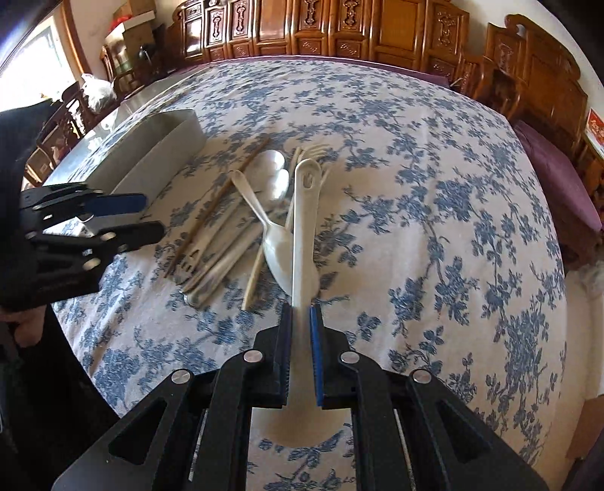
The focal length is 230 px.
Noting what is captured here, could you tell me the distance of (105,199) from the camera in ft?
0.46

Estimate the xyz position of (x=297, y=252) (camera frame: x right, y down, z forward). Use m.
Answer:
(-0.002, -0.001, 0.124)

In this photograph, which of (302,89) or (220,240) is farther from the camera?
(302,89)

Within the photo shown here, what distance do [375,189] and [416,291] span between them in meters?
0.11

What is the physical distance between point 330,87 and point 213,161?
28.8cm

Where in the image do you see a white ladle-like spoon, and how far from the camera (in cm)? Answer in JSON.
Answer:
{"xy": [305, 211], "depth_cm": 12.3}

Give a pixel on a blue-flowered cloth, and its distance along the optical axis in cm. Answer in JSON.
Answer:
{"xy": [433, 196], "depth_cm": 21.1}

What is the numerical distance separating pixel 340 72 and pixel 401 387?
60.4cm

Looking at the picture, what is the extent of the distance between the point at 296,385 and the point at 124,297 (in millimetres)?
186

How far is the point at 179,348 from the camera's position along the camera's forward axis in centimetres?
15.5

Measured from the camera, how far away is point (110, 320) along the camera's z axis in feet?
0.54

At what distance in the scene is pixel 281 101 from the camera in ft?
1.11

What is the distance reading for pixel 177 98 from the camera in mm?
441

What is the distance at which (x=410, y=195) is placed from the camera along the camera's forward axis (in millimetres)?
212

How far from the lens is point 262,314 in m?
0.17

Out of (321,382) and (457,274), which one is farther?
(457,274)

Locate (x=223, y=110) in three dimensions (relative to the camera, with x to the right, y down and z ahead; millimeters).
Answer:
(-140, -264, 347)

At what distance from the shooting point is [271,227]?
0.18 metres

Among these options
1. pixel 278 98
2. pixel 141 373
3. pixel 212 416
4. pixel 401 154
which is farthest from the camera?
pixel 278 98
